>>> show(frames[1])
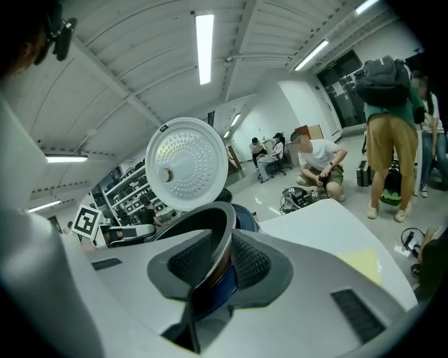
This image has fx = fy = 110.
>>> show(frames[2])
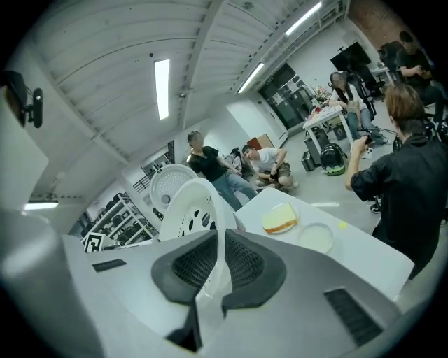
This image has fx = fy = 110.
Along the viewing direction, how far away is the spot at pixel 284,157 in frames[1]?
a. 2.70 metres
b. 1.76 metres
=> a.
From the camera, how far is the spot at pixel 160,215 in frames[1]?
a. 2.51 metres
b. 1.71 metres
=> a.
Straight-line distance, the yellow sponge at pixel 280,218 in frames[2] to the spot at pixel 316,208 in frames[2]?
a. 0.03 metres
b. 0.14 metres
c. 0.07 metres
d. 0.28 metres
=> b.
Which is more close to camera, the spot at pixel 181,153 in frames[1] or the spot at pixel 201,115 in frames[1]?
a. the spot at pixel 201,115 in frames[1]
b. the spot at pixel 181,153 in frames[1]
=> b.
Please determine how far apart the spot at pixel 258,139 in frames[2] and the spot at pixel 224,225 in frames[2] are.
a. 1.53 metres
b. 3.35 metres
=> b.
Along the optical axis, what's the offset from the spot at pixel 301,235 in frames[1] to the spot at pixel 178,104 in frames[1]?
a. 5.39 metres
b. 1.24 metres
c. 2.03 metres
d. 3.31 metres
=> c.
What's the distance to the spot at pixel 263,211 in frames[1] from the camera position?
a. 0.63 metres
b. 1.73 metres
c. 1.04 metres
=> b.
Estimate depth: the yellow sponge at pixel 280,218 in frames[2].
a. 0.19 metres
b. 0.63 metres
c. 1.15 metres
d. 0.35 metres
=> d.
